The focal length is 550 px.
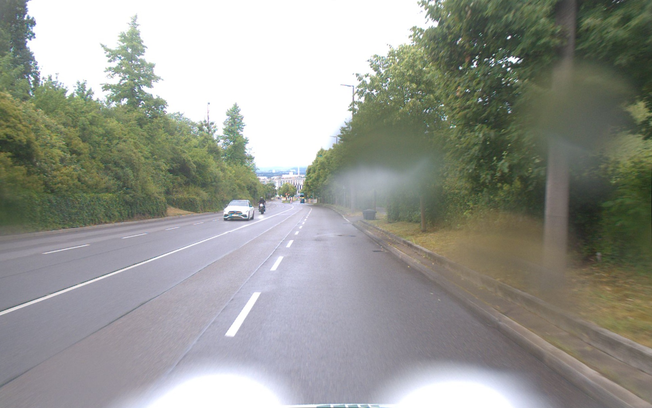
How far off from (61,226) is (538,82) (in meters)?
21.4

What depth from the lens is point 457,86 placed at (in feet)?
31.1

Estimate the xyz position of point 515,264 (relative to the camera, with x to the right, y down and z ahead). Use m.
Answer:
(3.35, 1.10, 9.96)

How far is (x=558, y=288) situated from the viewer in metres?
7.23

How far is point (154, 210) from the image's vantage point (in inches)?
1475

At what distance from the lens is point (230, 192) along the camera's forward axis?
75864 millimetres

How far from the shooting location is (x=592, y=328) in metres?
5.54

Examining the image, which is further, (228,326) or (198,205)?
(198,205)

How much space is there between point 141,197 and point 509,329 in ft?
101

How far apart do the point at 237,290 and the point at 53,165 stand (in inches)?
736

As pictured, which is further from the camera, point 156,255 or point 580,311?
point 156,255

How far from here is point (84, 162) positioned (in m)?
27.2

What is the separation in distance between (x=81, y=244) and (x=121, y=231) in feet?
25.4

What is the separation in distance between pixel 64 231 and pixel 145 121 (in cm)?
2227

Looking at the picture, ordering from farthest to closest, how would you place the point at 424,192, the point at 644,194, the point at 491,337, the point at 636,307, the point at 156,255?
the point at 424,192 → the point at 156,255 → the point at 644,194 → the point at 491,337 → the point at 636,307

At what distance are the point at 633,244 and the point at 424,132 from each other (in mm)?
12043

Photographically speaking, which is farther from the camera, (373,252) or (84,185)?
(84,185)

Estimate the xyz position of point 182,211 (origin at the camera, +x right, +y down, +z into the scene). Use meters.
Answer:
(-13.16, 0.93, 48.50)

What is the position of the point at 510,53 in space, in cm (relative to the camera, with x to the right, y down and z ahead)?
(252, -196, 770)

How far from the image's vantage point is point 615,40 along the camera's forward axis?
6.61 meters

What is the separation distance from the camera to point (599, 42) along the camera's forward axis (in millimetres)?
7072

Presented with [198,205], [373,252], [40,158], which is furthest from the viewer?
[198,205]

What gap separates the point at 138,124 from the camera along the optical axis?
41831 millimetres
